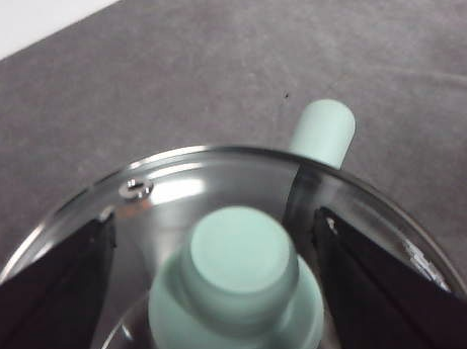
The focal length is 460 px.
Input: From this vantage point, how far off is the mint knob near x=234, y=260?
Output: 11.7 centimeters
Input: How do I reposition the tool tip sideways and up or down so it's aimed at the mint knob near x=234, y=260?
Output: right 0.4 centimeters, down 0.5 centimeters
